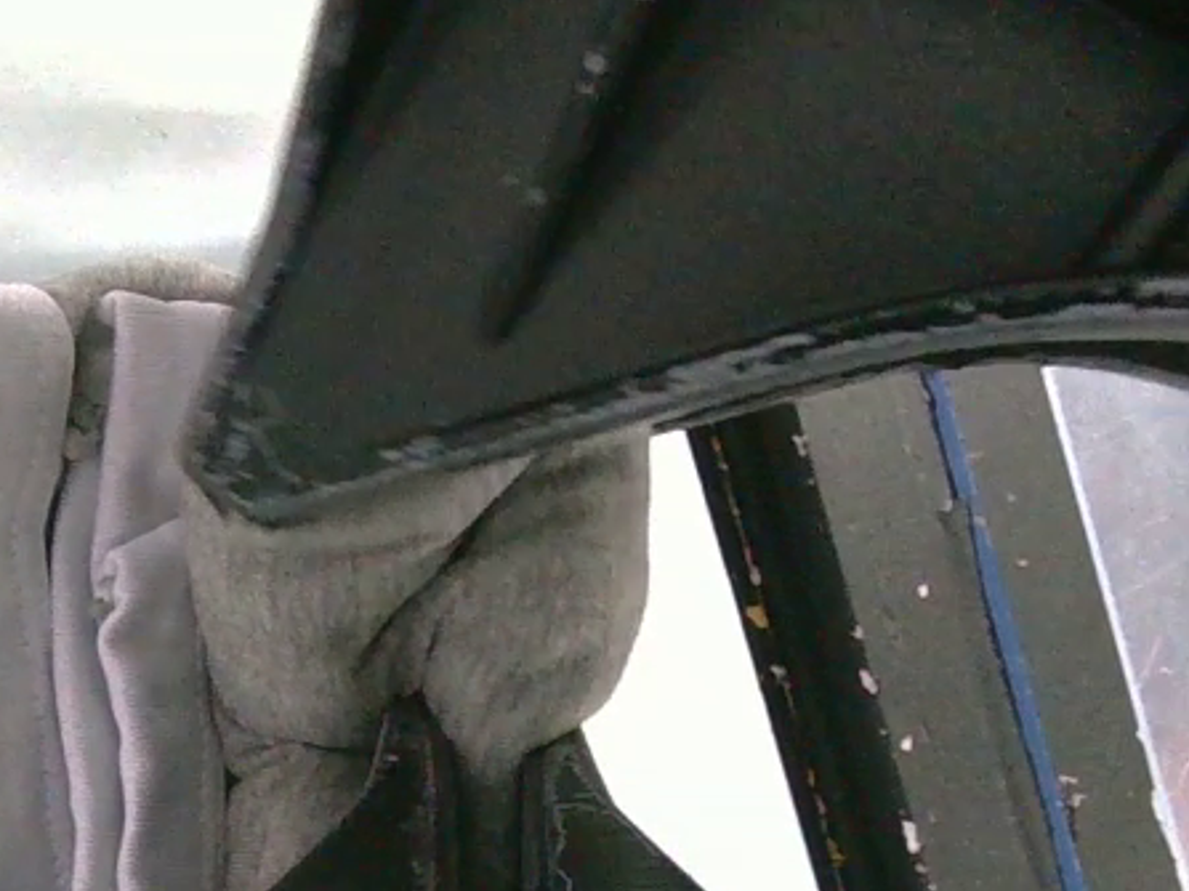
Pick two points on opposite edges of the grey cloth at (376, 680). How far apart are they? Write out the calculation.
Real span ≈ 4.7 cm
Opposite edges: (215, 700), (630, 649)
Apparent span = √((630 - 215)² + (700 - 649)²) = 418 px
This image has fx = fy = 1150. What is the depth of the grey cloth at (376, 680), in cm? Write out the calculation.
Distance = focal length × real span / apparent span = 1150 × 4.7 / 418 = 12.9 cm
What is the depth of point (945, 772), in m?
0.268
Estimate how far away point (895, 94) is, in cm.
8.0
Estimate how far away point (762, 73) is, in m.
0.084
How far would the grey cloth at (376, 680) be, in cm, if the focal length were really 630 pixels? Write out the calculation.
Distance = focal length × real span / apparent span = 630 × 4.7 / 418 = 7.1 cm
